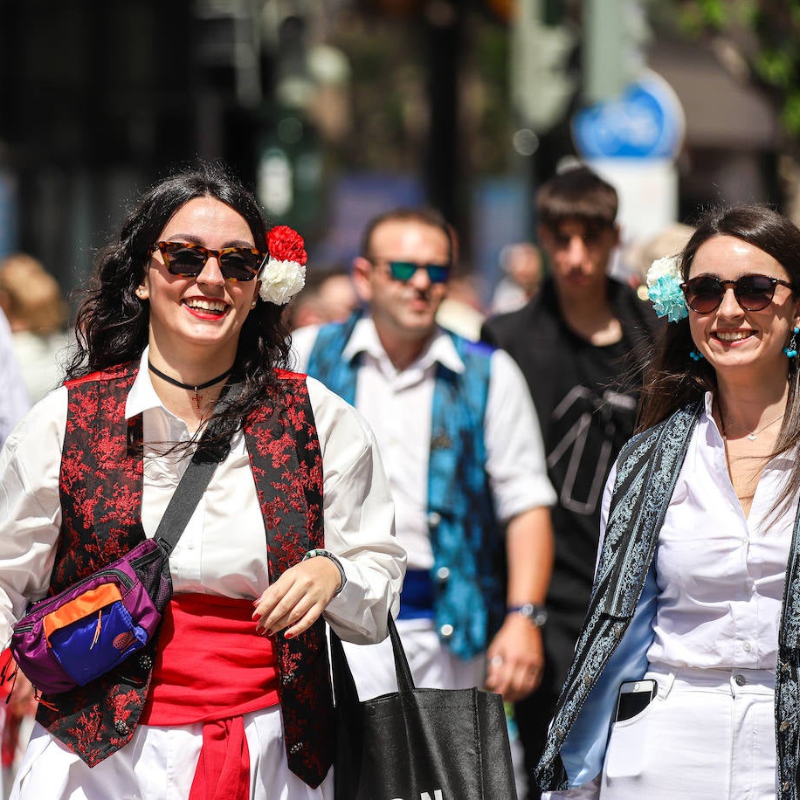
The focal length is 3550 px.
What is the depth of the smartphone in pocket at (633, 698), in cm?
840.6
